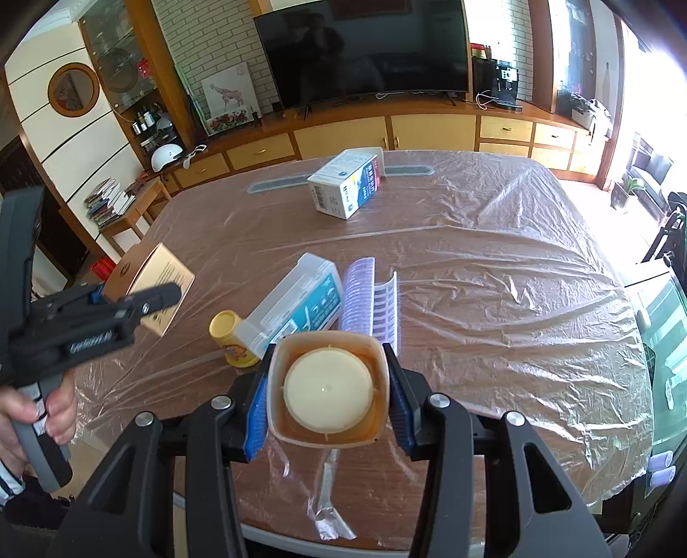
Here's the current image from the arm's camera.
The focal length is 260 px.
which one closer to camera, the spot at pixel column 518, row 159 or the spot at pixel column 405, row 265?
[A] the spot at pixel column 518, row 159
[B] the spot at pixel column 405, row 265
[B] the spot at pixel column 405, row 265

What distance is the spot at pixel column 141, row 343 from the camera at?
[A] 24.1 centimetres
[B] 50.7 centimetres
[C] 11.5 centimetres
[A] 24.1 centimetres

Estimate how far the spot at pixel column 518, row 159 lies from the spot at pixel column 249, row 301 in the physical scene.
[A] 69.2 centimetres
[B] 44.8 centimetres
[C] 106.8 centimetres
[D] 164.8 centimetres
[B] 44.8 centimetres

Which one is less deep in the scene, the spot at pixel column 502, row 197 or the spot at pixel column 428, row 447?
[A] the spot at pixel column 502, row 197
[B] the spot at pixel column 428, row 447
[B] the spot at pixel column 428, row 447

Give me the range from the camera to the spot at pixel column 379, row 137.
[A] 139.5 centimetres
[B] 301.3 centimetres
[A] 139.5 centimetres

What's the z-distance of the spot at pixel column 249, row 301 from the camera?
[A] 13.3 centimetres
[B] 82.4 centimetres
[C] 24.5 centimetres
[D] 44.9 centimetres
[C] 24.5 centimetres

